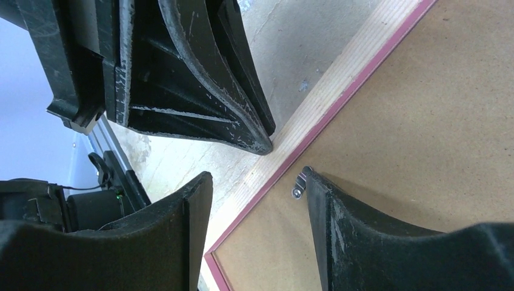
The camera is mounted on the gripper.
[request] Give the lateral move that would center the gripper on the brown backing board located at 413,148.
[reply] right: 7.3 cm
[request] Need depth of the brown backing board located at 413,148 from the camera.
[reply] around 12.4 cm
